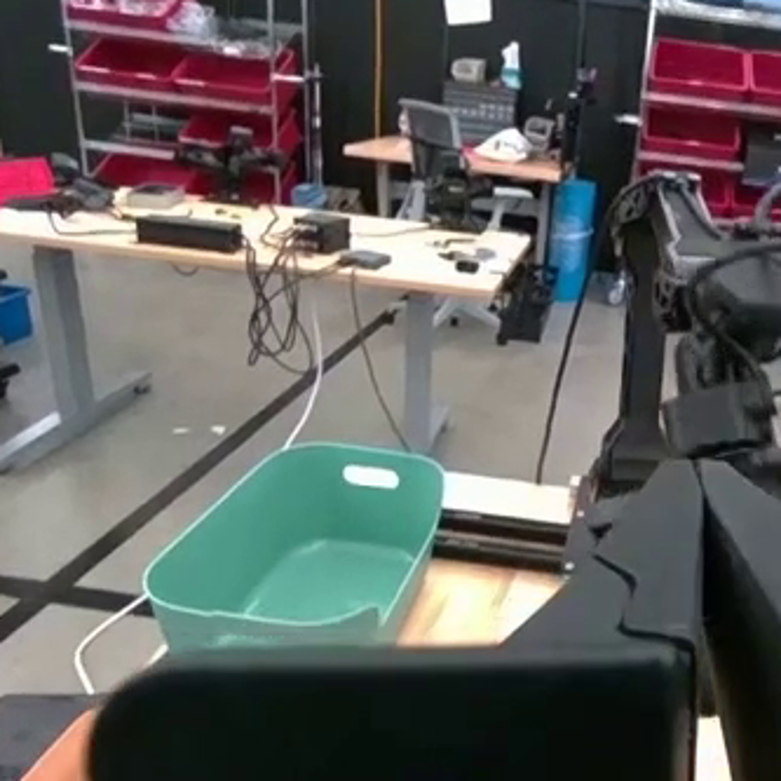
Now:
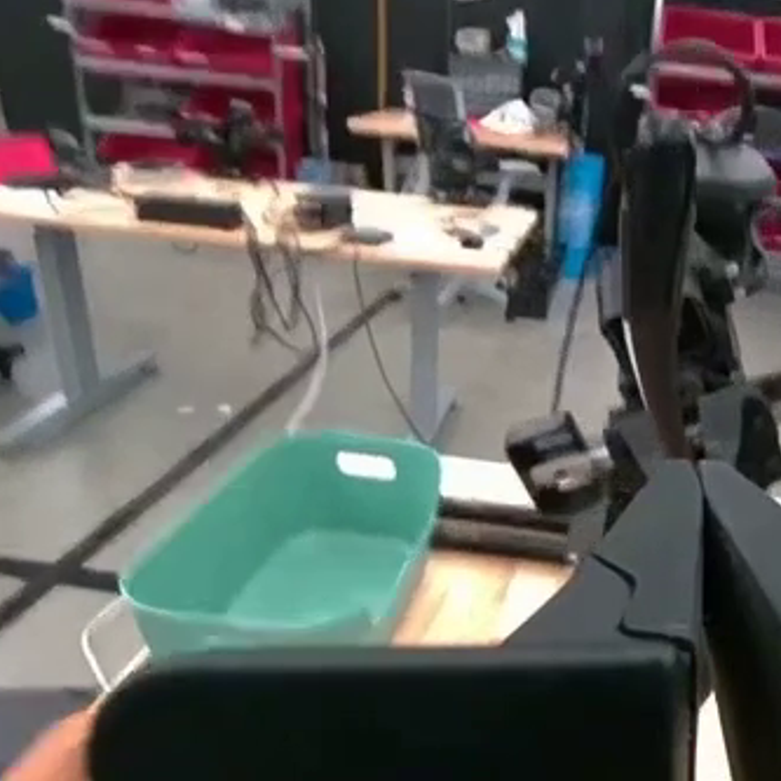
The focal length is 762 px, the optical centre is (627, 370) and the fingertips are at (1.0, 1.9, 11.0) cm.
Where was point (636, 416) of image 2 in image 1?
[634, 426]
